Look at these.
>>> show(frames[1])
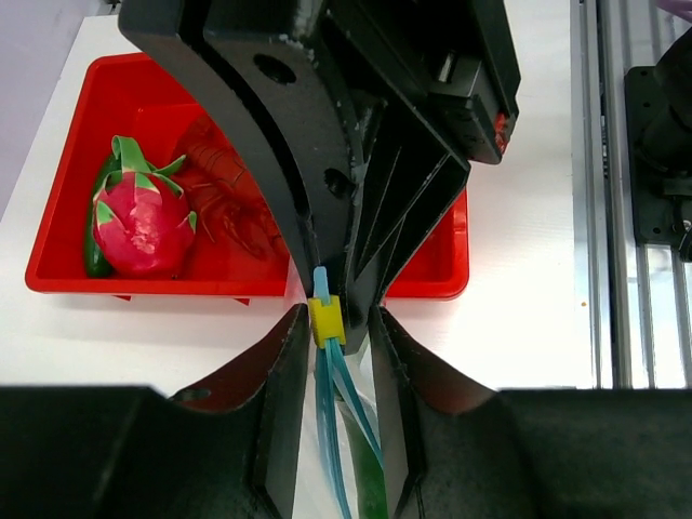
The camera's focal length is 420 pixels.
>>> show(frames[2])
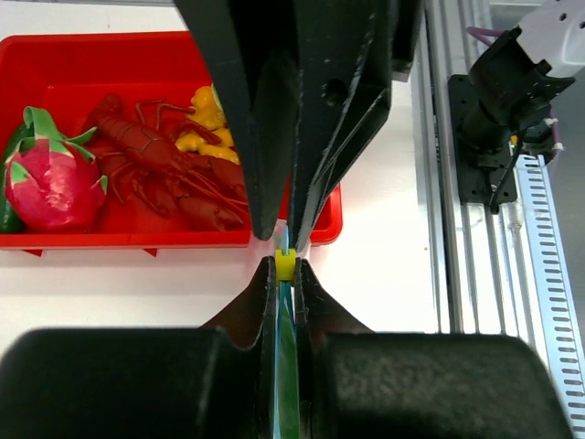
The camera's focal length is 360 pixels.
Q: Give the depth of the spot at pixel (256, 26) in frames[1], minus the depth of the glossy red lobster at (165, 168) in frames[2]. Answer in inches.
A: -14.2
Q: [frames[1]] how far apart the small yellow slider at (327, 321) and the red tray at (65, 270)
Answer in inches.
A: 17.3
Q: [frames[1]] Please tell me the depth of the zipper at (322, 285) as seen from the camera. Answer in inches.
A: 5.0
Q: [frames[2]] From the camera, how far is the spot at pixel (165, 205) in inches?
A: 17.7
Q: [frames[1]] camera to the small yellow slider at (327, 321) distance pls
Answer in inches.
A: 5.0
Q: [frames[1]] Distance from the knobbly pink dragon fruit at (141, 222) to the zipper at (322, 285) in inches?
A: 13.4
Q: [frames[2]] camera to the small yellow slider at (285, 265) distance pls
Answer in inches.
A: 5.2
